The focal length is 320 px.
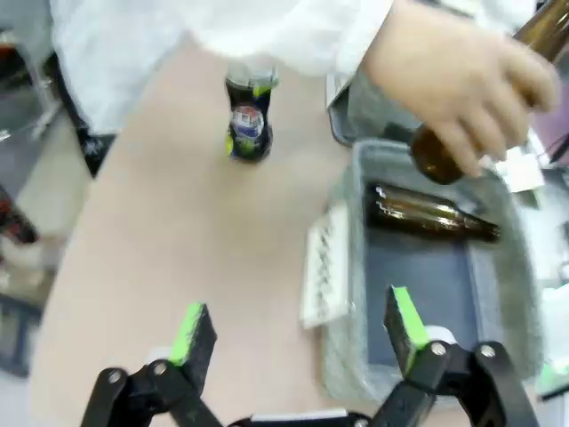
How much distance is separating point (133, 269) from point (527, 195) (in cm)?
85.8

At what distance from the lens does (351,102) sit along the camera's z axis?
1.381ft

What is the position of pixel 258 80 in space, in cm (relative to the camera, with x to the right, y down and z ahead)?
(-2.6, -13.7, 30.2)

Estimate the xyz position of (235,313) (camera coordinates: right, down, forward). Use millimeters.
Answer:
(-48, 93, 303)

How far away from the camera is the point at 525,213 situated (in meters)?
0.623

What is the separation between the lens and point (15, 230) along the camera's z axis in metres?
0.918

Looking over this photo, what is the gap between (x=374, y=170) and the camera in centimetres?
38.1

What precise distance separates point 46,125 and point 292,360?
1.996m

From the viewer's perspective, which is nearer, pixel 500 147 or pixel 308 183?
pixel 500 147

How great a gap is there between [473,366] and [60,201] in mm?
1644

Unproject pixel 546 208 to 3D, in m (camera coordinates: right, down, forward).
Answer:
(0.684, -0.025, 0.645)

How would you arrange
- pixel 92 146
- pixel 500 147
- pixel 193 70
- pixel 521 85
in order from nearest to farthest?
pixel 521 85 < pixel 500 147 < pixel 193 70 < pixel 92 146

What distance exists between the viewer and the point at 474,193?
39.7cm

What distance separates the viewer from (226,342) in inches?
11.30

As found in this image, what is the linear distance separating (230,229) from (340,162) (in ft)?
0.592

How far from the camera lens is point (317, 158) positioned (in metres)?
0.427

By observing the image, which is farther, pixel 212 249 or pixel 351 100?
pixel 351 100

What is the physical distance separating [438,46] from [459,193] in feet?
0.997

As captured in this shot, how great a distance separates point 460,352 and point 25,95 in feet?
8.478

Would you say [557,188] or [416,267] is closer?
[416,267]

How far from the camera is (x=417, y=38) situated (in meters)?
0.156

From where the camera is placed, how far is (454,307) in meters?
0.335

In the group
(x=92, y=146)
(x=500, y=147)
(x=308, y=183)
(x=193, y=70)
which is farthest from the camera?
(x=92, y=146)
